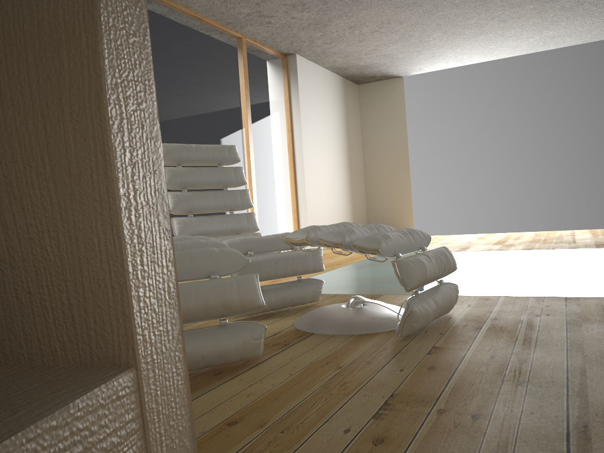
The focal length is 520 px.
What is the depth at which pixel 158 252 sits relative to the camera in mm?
264

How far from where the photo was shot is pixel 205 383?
5.25 feet

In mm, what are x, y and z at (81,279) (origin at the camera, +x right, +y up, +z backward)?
(-103, -32, -245)

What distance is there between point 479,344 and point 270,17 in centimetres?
424

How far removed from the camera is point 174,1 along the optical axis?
4662 mm

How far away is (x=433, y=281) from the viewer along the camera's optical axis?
2174mm

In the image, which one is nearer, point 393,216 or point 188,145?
point 188,145

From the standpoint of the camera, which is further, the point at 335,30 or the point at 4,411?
the point at 335,30

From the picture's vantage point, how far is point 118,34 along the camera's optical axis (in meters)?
0.24

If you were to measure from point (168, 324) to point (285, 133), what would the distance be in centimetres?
622

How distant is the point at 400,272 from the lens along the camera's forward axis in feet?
6.31

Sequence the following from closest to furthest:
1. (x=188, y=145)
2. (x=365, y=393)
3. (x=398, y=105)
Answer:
(x=365, y=393), (x=188, y=145), (x=398, y=105)

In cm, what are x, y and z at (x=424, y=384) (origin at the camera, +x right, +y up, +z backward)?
(34, -48, -145)

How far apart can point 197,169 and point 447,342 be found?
1865mm

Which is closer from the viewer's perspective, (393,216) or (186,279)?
(186,279)

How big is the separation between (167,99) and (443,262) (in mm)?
3167

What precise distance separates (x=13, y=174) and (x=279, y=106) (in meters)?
6.19

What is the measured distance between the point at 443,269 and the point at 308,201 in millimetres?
4387

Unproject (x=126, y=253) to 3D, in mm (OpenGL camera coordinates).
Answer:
(-80, -19, -238)

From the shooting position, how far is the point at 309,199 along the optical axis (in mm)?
6545

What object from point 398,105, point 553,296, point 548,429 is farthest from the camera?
point 398,105

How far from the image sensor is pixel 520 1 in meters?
5.23

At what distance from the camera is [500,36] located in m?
6.34
